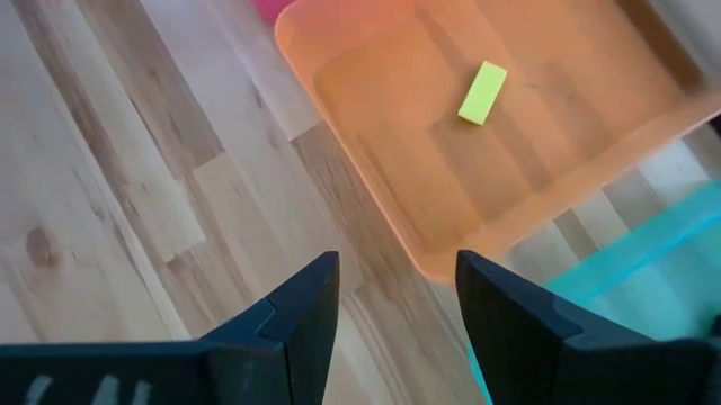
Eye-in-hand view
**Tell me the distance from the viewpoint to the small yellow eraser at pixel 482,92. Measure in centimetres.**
Close to 26.7 centimetres.

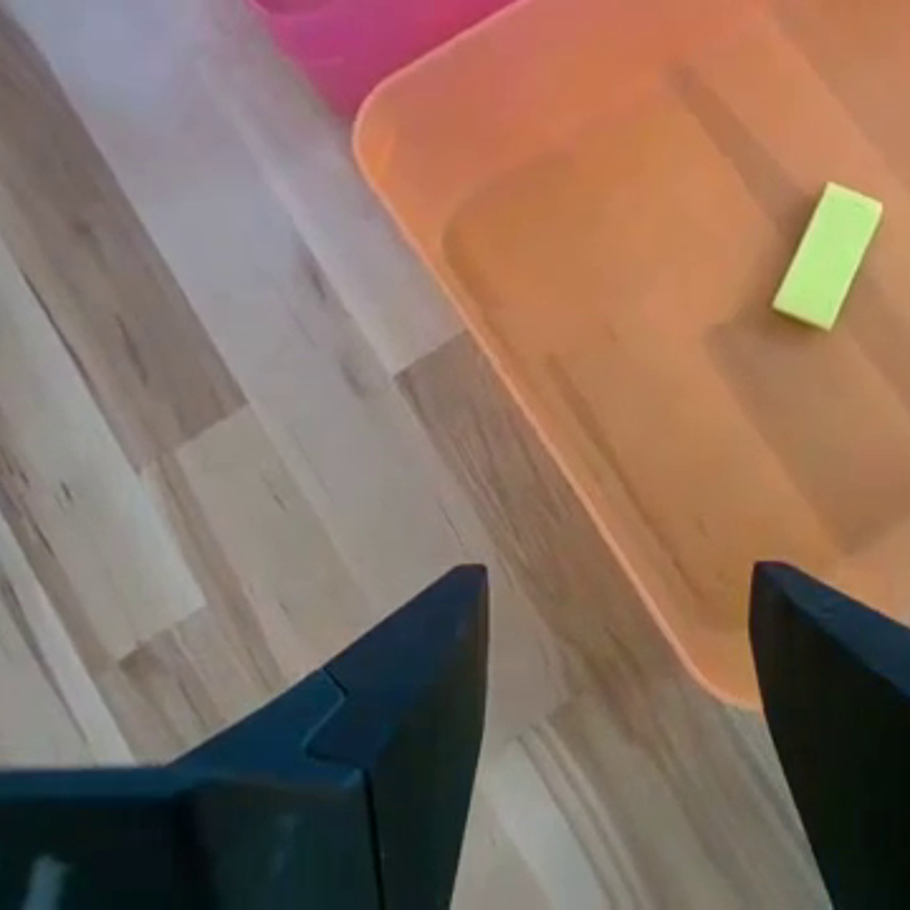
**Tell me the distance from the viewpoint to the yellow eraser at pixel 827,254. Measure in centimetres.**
Close to 26.3 centimetres.

